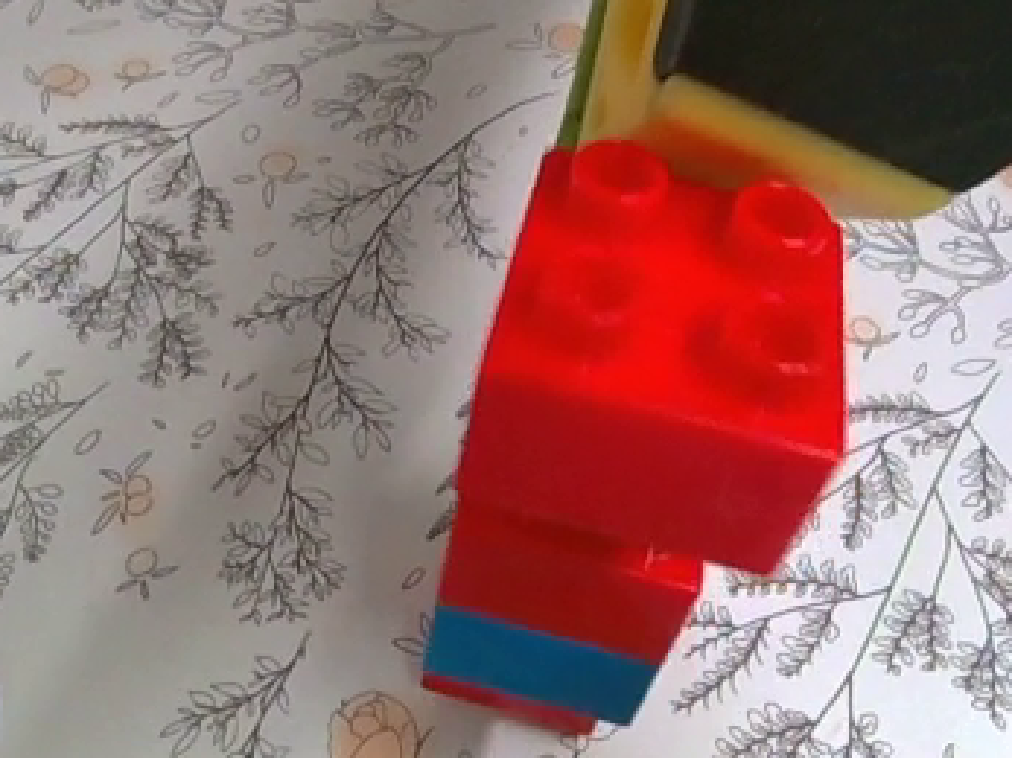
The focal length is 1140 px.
(1) Please estimate how far the blue brick at [508, 657] lies from the lego at [657, 406]. Reply in plain English.
Solution: The lego at [657, 406] lies at a distance from the blue brick at [508, 657] of about 0.068 metres.
(2) To grasp the lego at [657, 406], what opening width is needed? Reply in plain English.
Solution: The lego at [657, 406] measures 0.030 metres across.
(3) From the camera, how far is the blue brick? Reply in plain English.
Solution: Along the camera's viewing axis, the blue brick is 0.148 metres out.
